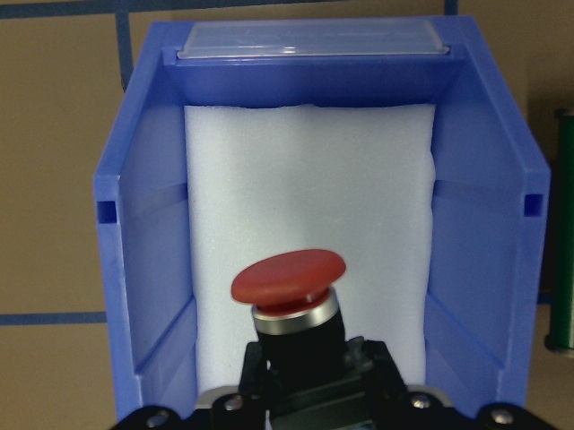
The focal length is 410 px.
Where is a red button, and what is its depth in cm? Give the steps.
Location: (290, 281)
Edge pixels: (232, 296), (345, 268)
Span in the image = sqrt((345 - 232)**2 + (296 - 268)**2) = 116 px
Real span ~ 4.5 cm
Depth = focal length * real span / span in the image = 410 * 4.5 / 116 = 15.9 cm
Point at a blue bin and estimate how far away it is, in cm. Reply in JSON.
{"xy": [493, 175], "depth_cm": 21.6}
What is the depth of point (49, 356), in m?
0.350
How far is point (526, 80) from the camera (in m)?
0.307
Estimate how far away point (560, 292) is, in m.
0.284
